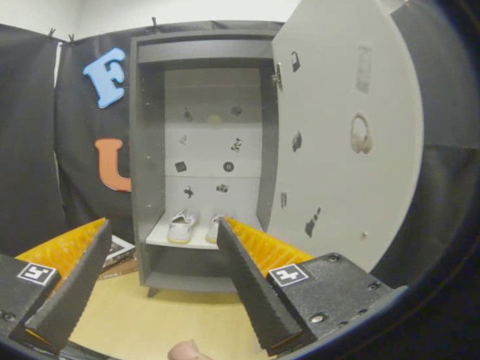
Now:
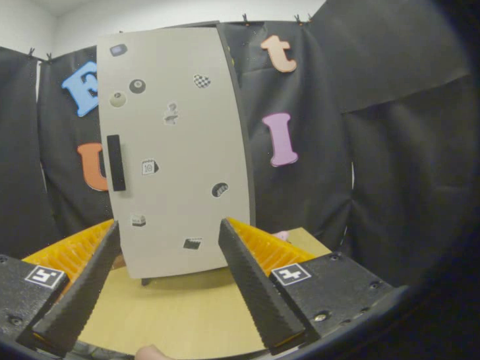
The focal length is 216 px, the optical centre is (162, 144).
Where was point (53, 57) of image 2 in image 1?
[76, 38]
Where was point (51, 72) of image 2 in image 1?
[72, 56]
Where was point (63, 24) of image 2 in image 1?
[90, 3]
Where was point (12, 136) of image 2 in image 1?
[24, 126]
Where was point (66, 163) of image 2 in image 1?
[83, 157]
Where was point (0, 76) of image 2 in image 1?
[15, 59]
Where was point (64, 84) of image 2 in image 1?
[85, 71]
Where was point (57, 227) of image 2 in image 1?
[67, 222]
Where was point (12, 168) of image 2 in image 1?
[23, 161]
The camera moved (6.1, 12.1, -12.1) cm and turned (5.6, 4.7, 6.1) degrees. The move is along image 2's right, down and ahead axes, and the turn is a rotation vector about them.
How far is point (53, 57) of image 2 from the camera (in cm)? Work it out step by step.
Match in image 1: (76, 38)
Lens distortion: too large to triangulate
Estimated depth ~ 132.7 cm
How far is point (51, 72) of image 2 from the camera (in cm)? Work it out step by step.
Match in image 1: (72, 56)
Lens distortion: too large to triangulate
Estimated depth ~ 126.8 cm
